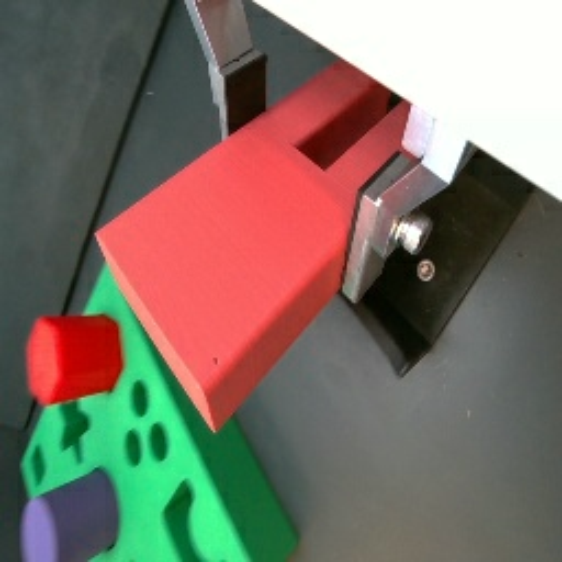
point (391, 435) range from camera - 22 centimetres
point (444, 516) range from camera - 20 centimetres
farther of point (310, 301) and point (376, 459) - Point (376, 459)
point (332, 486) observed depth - 24 centimetres
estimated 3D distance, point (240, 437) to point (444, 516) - 15 centimetres
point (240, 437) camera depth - 28 centimetres
